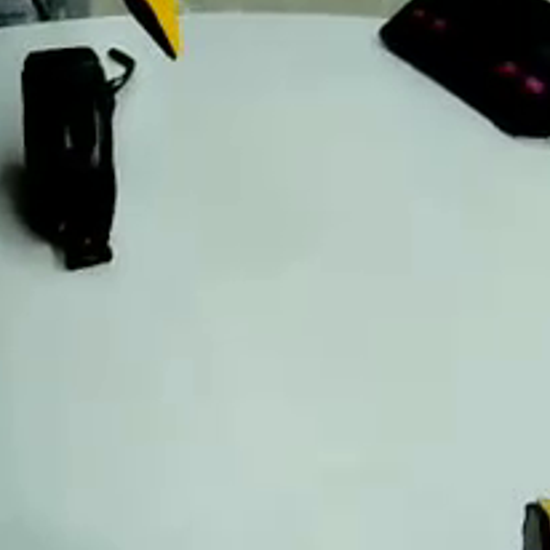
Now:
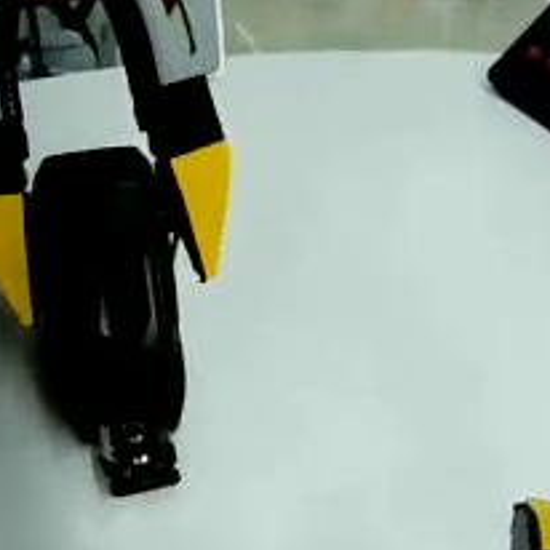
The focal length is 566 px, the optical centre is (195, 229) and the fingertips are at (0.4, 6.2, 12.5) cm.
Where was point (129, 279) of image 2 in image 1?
[84, 119]
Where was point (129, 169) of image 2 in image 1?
[87, 56]
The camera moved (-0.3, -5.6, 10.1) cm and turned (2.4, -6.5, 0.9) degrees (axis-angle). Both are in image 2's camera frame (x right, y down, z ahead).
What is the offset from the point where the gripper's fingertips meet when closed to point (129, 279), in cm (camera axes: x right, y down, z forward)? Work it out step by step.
Same point in image 1: (84, 119)
Lens distortion: small
Corrected for the turn = (84, 119) rotated by (-2.4, 6.5, -0.9) degrees = (149, 146)
Parallax in y = 146 - 279 = -133 px
Pixels from centre = 146 - 229 = -83 px
Depth = (focal length · move down - pixels from centre · move ahead) / parallax = (566 · (-5.6) - (-83) · 10.1) / (-133) = (-3169.6 - (-838.3)) / (-133) = -2331.3 / (-133) = 17.5 cm
Right of the camera = (x - centre x) · depth / focal length = (129 - 195) · 17.5 / 566 = -2.0 cm
Down from the camera = (y - centre y) · depth / focal length = (279 - 229) · 17.5 / 566 = 1.5 cm
Offset = (right, down, depth) - fingertips = (-2.0, 1.5, 17.5) - (0.4, 6.2, 12.5) = (-2.4, -4.7, 5.0) cm
Is that point where the fingertips would close? no
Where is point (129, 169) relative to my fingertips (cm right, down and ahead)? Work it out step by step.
Same point in image 1: (87, 56)
Lens distortion: too large to triangulate
Depth ≈ 17.5 cm
Right of the camera = (x - centre x) · depth / focal length = (129 - 195) · 17.5 / 566 = -2.0 cm
Down from the camera = (y - centre y) · depth / focal length = (169 - 229) · 17.5 / 566 = -1.9 cm
Offset = (right, down, depth) - fingertips = (-2.0, -1.9, 17.5) - (0.4, 6.2, 12.5) = (-2.4, -8.1, 5.0) cm
Is that point where the fingertips would close? no
